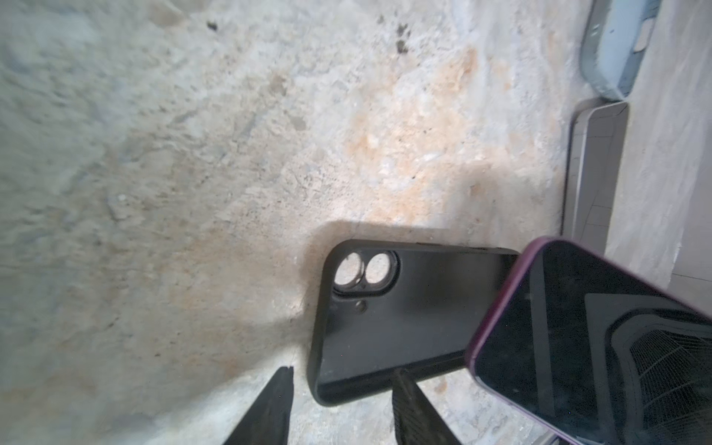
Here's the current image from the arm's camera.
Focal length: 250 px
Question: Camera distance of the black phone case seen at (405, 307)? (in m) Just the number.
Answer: 0.131

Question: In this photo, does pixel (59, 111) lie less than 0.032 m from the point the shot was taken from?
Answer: no

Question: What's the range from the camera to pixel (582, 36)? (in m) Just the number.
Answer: 0.173

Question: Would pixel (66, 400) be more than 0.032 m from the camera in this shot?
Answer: yes

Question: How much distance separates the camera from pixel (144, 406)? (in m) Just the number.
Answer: 0.087

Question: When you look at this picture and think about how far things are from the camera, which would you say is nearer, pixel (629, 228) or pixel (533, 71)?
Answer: pixel (533, 71)

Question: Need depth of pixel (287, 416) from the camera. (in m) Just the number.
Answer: 0.087

